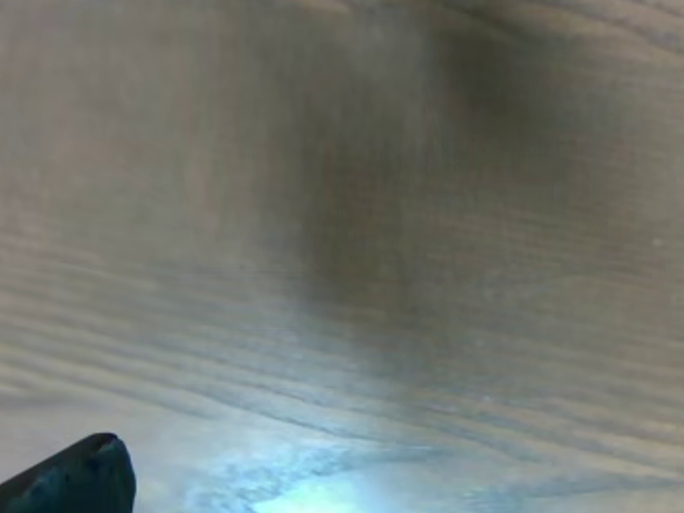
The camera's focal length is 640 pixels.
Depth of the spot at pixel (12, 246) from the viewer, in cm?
27.9 cm.
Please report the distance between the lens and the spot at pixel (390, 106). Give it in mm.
276 mm.
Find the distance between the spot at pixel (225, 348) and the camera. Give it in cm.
26.7 cm.
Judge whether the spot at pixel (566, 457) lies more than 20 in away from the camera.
No.
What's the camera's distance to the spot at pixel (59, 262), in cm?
27.6 cm.
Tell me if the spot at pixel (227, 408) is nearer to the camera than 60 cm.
Yes.
